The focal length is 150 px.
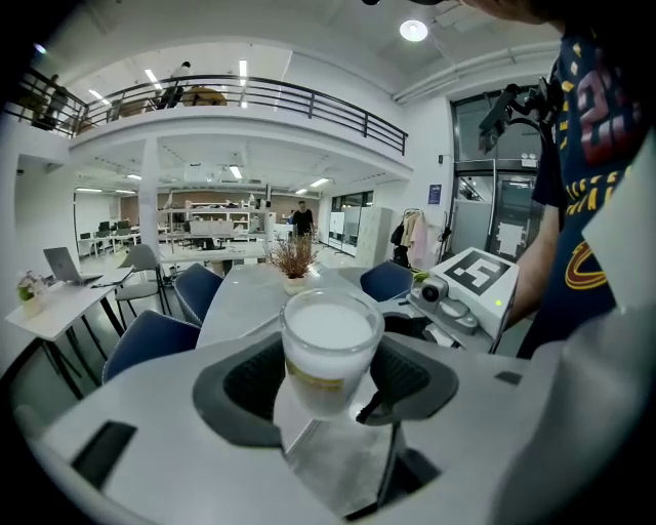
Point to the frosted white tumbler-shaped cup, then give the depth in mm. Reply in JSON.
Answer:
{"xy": [328, 350], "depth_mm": 64}

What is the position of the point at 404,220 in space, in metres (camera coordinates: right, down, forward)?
(1.703, -0.858, 3.201)

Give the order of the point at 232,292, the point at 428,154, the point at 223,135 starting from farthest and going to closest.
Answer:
1. the point at 428,154
2. the point at 223,135
3. the point at 232,292

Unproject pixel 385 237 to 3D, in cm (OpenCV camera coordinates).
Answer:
(164.7, -62.6, 422.9)

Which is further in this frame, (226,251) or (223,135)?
(226,251)

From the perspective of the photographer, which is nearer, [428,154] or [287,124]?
[287,124]

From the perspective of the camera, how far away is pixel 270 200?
93.63 inches

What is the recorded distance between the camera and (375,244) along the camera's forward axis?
13.684 ft

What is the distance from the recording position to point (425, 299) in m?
0.146

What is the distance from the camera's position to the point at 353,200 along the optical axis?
568.2 centimetres

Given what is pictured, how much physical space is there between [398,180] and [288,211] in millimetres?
4094

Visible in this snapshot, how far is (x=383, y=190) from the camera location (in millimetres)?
4270

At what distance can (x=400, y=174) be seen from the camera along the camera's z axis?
3.296 metres

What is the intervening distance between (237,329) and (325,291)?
0.470 m

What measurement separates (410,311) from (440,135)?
4442mm

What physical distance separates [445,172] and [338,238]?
4.188 meters

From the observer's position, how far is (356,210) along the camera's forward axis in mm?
5253

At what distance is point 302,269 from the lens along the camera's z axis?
64.4 cm
